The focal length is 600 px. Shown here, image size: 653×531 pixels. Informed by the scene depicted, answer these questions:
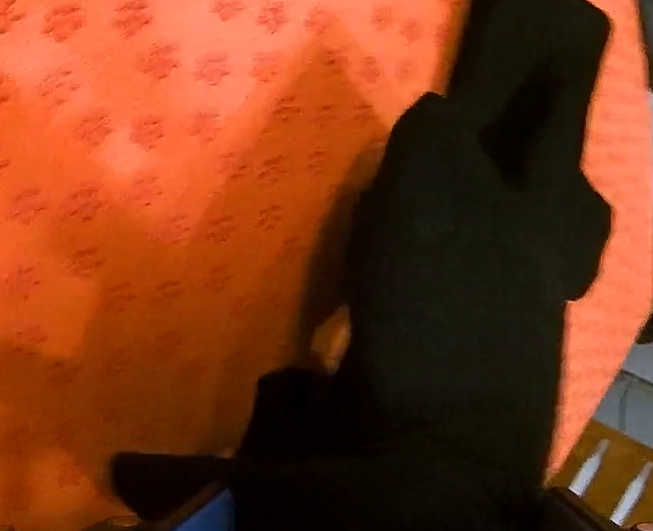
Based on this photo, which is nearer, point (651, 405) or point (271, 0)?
point (271, 0)

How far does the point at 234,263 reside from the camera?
0.213 m

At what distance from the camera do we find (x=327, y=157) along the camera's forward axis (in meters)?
0.229

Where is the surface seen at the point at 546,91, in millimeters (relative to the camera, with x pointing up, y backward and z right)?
(93, -285, 110)

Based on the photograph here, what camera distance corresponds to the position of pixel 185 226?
0.194 meters

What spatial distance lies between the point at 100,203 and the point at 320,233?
0.095m

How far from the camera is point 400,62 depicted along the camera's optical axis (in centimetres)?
23.9

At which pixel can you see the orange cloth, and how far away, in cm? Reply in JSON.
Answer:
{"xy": [41, 116], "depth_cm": 14.9}

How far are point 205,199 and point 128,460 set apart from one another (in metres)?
0.091

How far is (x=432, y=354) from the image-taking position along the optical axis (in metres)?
0.174

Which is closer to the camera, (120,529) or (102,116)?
(120,529)

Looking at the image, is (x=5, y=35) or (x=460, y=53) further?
(x=460, y=53)

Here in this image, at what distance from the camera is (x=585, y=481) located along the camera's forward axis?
111.7 cm

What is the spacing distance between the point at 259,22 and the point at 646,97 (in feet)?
1.295

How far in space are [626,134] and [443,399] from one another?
0.370 metres

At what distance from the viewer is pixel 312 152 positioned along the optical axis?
0.732 ft

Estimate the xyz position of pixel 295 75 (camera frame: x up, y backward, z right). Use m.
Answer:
(0.068, -0.206, -0.012)

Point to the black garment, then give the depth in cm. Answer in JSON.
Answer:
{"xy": [463, 275], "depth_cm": 18.0}

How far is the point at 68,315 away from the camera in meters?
0.172
